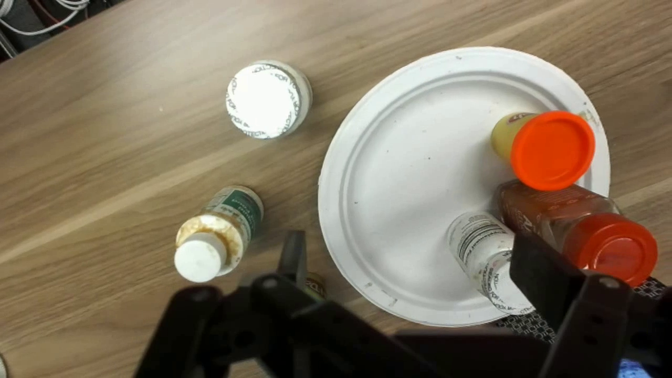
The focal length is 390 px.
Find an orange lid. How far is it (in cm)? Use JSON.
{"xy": [554, 140], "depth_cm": 24.1}
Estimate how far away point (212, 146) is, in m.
0.295
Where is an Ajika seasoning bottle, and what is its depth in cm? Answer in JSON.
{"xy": [216, 234], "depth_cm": 23.3}
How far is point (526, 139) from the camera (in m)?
0.240
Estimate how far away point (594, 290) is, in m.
0.110
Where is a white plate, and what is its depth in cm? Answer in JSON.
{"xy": [413, 169], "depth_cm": 29.9}
